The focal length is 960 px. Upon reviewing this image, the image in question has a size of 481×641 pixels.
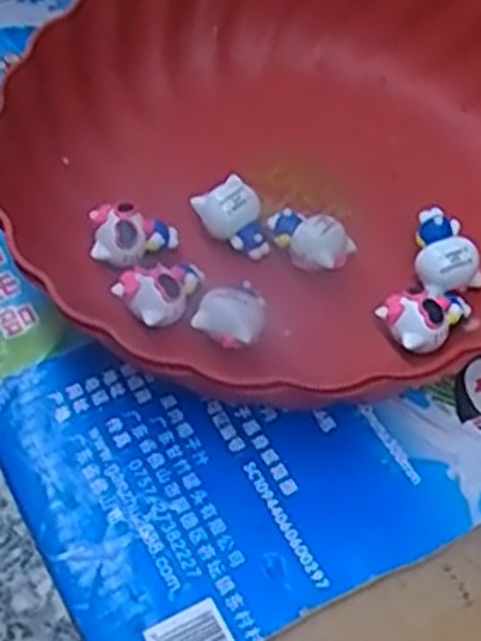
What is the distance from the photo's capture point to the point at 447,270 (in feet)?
1.262

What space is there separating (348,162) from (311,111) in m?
0.037

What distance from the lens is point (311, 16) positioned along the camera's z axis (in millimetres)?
483

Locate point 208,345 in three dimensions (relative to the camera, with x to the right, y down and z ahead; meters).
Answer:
(-0.013, 0.010, 0.389)

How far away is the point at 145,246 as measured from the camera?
0.404 m

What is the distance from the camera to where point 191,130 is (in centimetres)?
47.4

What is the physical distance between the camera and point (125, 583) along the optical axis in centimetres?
33.0

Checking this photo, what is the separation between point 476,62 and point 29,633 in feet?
1.043

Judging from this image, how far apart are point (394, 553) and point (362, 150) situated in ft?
0.679

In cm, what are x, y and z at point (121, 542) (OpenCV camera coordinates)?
(-4.3, 8.0, 34.2)

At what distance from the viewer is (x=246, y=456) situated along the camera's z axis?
1.193 feet

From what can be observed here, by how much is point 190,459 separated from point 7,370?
86 mm

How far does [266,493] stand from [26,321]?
129 mm

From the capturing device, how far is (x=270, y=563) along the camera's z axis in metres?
0.337

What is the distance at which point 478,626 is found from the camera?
323 millimetres

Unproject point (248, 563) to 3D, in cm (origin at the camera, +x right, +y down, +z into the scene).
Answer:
(0.3, 8.7, 33.7)

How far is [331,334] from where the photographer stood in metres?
0.393
